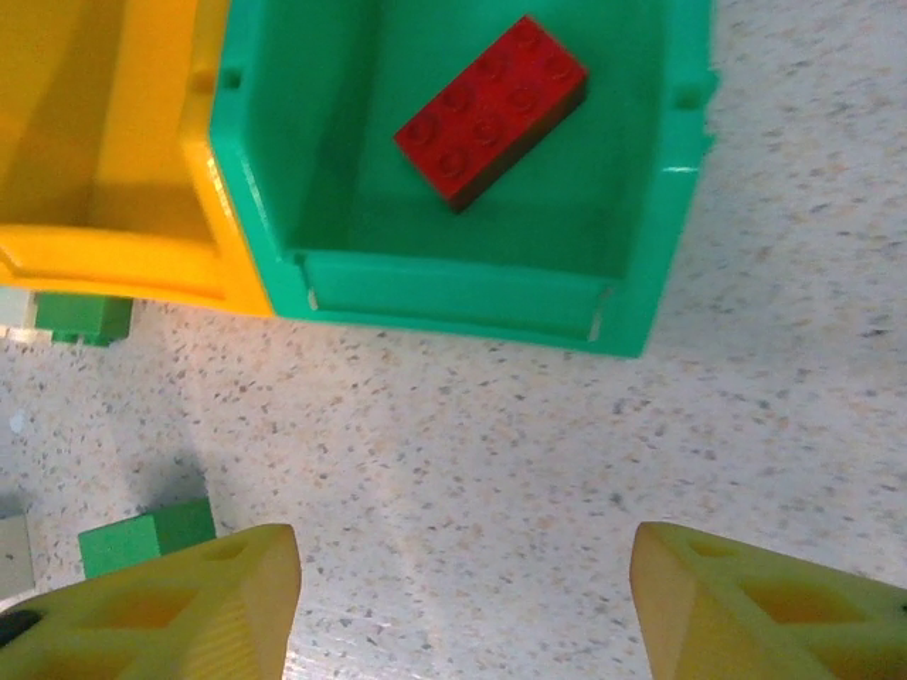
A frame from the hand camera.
how long the red lego located at column 491, row 109 in real life
(in inches) Leave out the unit.
Answer: 2.5
How far apart, point to point, are the red lego located at column 491, row 109 and the green lego located at column 142, row 539? (in inches) Leave out the unit.
Answer: 7.5
the red lego located at column 491, row 109 broader than 3 inches
Answer: no
What distance separates the green lego located at column 142, row 539 from the camera? (in inches) Leave out the unit.
Answer: 7.5
